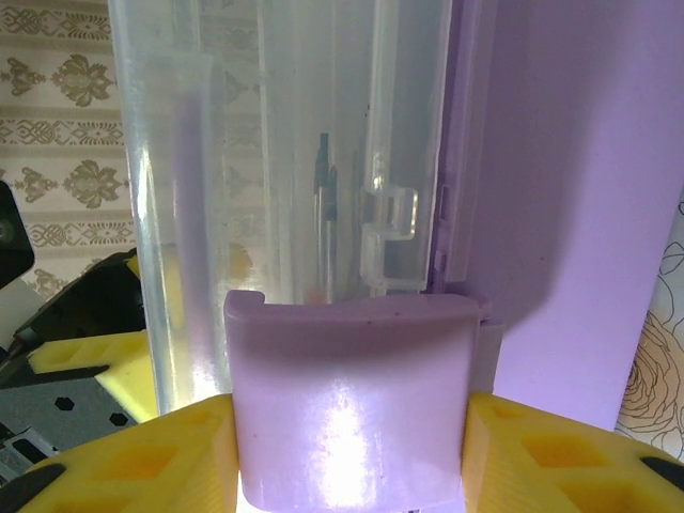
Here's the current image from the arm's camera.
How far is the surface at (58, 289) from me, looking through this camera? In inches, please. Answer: 23 inches
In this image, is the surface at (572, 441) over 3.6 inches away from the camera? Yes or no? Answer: no
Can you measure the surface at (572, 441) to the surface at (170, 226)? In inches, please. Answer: 3 inches
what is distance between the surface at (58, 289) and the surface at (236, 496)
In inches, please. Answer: 25 inches
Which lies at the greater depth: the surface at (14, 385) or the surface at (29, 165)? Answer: the surface at (29, 165)
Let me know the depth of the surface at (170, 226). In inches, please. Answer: 4 inches
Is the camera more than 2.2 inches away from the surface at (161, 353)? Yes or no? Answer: yes
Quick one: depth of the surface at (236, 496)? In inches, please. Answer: 3 inches
